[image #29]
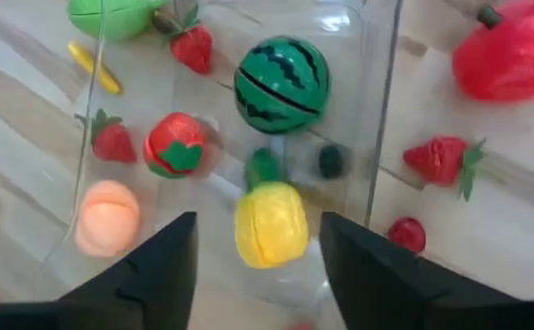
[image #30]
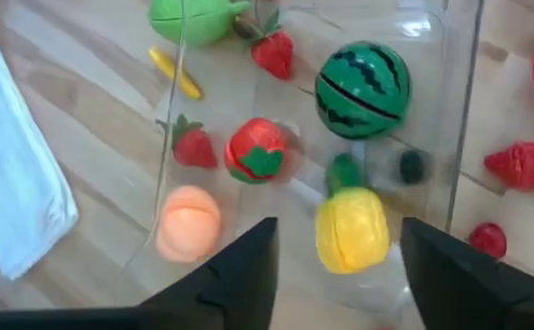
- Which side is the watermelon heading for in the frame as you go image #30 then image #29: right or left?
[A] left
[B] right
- A
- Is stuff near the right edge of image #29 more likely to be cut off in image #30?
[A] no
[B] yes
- B
